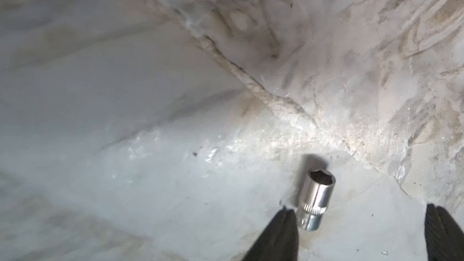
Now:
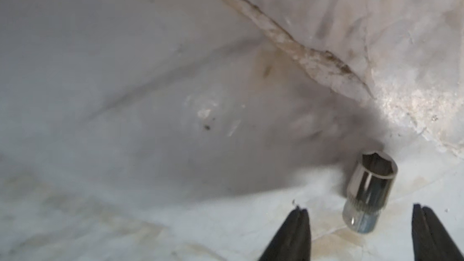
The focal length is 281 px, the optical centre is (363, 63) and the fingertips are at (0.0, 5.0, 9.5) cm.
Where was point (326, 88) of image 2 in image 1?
[286, 123]
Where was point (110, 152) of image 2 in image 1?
[112, 176]
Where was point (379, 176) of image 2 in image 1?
[325, 186]
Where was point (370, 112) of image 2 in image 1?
[317, 140]
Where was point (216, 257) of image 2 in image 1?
out of view
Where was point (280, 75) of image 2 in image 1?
[254, 114]
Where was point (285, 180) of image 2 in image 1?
[251, 194]
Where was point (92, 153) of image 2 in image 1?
[98, 177]
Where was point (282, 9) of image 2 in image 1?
[259, 70]
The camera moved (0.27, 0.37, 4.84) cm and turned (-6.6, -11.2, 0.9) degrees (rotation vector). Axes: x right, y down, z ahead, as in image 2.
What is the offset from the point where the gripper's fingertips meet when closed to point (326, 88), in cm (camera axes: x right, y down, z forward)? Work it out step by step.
Match in image 1: (286, 123)
Lens distortion: small
Without the rotation = (286, 123) rotated by (6.6, 11.2, -0.9) degrees = (344, 89)
Shift in x = 344 − 326 = 18 px
Pixels from centre = 344 − 363 = -19 px
Depth = (focal length × move right − pixels from centre × move ahead) ÷ shift = (281 × 0.27 − (-19) × 4.84) ÷ 18 = (75.87 − (-91.96)) ÷ 18 = 167.83 ÷ 18 = 9.3 cm
Right of the camera = (x − centre x) × depth ÷ focal length = (326 − 363) × 9.3 ÷ 281 = -1.2 cm
Down from the camera = (y − centre y) × depth ÷ focal length = (88 − 63) × 9.3 ÷ 281 = 0.8 cm
From the fingertips = (right, down, depth) − fingertips = (-1.2, 0.8, 9.3) − (0.0, 5.0, 9.5) = (-1.2, -4.2, -0.2) cm
Would closing now pinch that exact spot? no
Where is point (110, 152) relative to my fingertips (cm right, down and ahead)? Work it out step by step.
Match in image 1: (112, 176)
Lens distortion: small
Without the rotation = (112, 176) rotated by (6.6, 11.2, -0.9) degrees = (205, 131)
Shift in x = 205 − 110 = 95 px
Pixels from centre = 205 − 363 = -158 px
Depth = (focal length × move right − pixels from centre × move ahead) ÷ shift = (281 × 0.27 − (-158) × 4.84) ÷ 95 = (75.87 − (-764.72)) ÷ 95 = 840.59 ÷ 95 = 8.8 cm
Right of the camera ≈ -8.0 cm
Down from the camera ≈ 2.6 cm
From the fingertips = (right, down, depth) − fingertips = (-8.0, 2.6, 8.8) − (0.0, 5.0, 9.5) = (-8.0, -2.4, -0.7) cm
Would closing now pinch that exact spot? no
